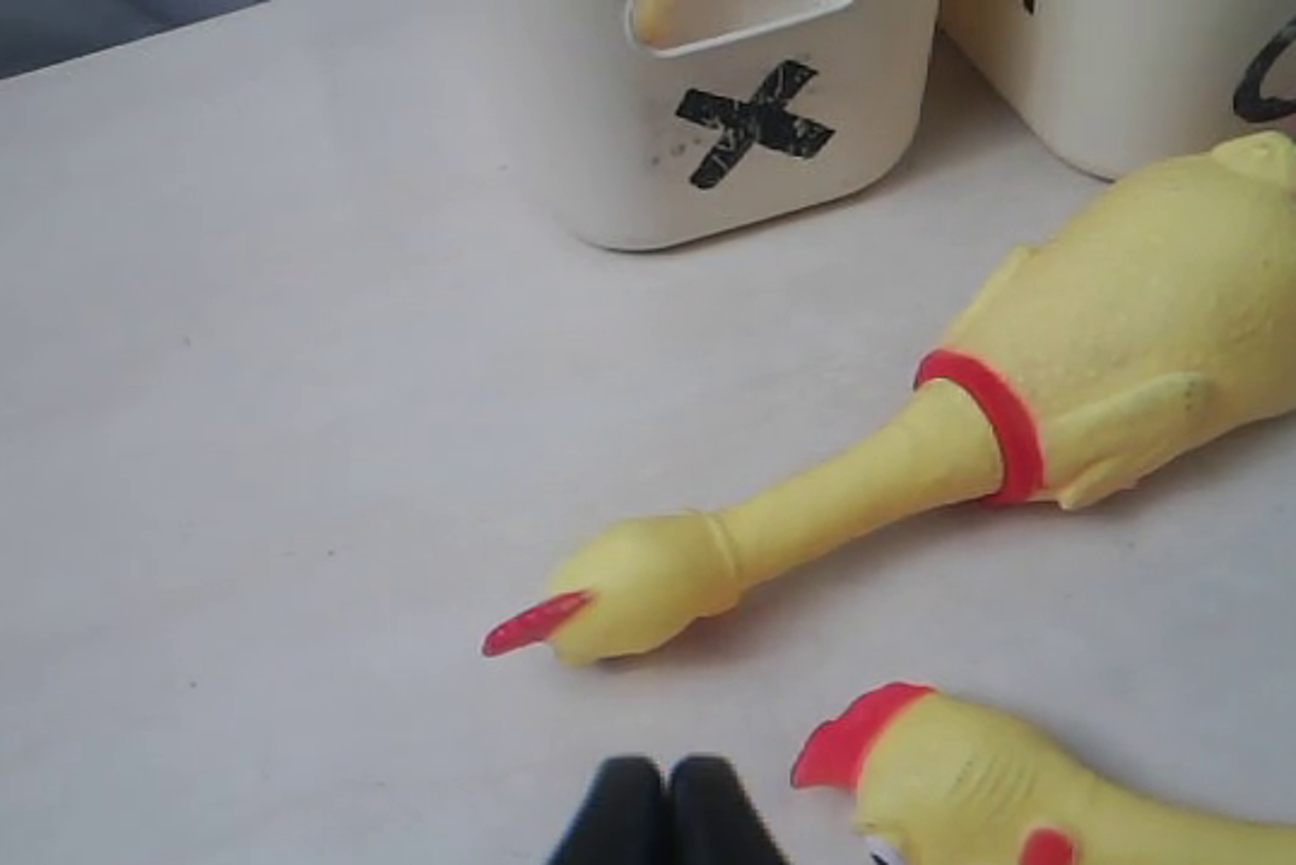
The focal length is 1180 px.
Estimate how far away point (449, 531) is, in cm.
40.6
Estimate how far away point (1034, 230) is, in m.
0.450
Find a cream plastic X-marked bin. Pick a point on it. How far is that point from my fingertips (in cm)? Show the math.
Where the fingertips would meet: pixel (673, 839), depth ~ 12.0 cm
Cream plastic X-marked bin: pixel (764, 109), depth ~ 41.1 cm
Ahead = object depth - fingertip depth = 41.1 - 12.0 = 29.1 cm
Right of the fingertips ~ 3.6 cm
Down from the fingertips ~ -17.5 cm
Total distance = sqrt(ahead**2 + right**2 + down**2) = sqrt(29.1**2 + 3.6**2 + (-17.5)**2) = 34.1 cm
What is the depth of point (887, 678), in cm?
36.0
